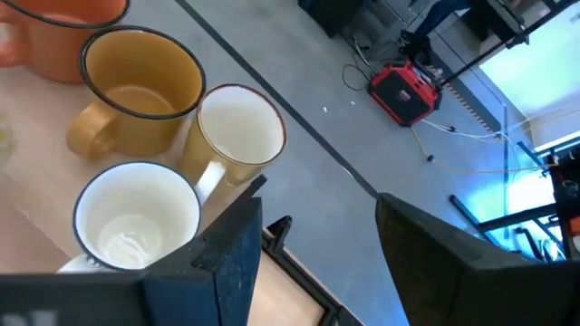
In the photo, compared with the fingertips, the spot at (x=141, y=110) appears higher.
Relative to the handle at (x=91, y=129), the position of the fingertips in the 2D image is lower.
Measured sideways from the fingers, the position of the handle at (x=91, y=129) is 0.186 m left.
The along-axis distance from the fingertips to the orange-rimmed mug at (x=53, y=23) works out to 0.190 m.
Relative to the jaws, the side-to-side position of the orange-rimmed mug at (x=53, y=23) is 0.223 m left.
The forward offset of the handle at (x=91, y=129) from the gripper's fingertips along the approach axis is 0.154 m.
